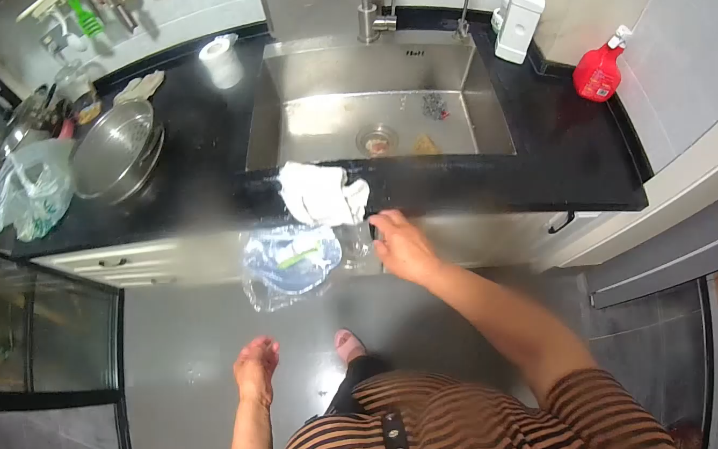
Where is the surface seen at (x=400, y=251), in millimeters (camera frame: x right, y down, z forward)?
(56, 36, 445)

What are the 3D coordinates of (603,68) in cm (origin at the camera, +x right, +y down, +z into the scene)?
(57.6, -39.6, 56.8)

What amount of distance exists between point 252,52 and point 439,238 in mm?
742

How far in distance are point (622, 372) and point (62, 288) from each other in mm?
2513

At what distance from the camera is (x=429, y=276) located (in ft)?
1.39

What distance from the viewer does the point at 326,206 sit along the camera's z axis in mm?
578

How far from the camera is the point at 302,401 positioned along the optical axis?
3.871 ft

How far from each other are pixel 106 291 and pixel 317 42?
136.0 cm

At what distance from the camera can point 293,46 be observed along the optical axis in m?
0.76

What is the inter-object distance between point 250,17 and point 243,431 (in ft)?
3.12

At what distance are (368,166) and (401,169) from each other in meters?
0.06

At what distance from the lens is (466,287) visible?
1.327 feet

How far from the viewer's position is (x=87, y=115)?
73.0 centimetres

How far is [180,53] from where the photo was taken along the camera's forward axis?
76.7 cm

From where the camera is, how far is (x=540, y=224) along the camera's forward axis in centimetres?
74.1

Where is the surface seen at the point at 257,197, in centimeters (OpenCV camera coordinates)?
(-19.0, -5.4, 60.8)

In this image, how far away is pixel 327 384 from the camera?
1165 millimetres

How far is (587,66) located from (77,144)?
1337 mm
